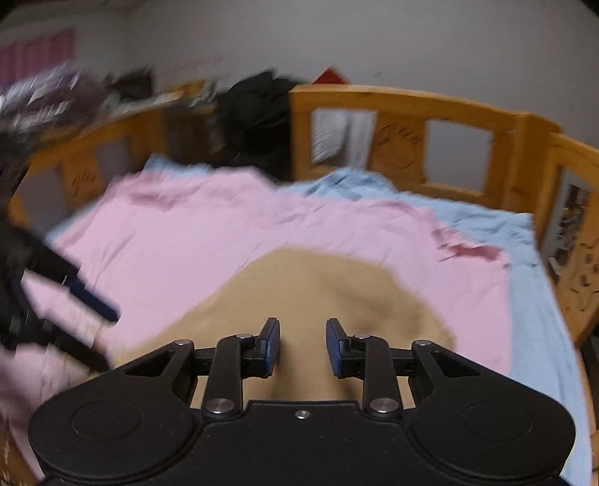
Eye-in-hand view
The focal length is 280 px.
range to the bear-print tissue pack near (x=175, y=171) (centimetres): No bear-print tissue pack in view
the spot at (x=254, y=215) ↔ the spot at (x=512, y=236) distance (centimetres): 50
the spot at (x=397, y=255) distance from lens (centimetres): 42
